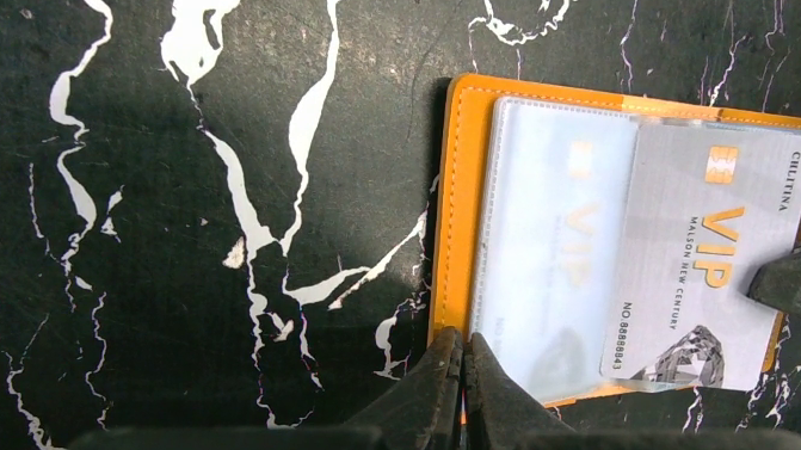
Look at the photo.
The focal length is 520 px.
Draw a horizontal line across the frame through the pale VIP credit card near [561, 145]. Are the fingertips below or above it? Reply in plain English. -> In the frame, the fingertips are below the pale VIP credit card near [561, 145].
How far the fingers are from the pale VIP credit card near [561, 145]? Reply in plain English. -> Distance from the fingertips to the pale VIP credit card near [561, 145]: 6.2 cm.
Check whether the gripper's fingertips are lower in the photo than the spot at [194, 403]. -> No.
